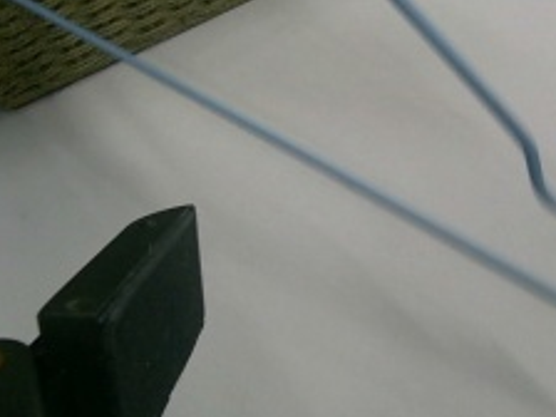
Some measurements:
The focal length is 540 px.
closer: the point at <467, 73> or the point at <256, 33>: The point at <467, 73>.
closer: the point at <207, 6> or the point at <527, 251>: The point at <527, 251>.
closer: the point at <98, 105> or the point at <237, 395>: The point at <237, 395>.
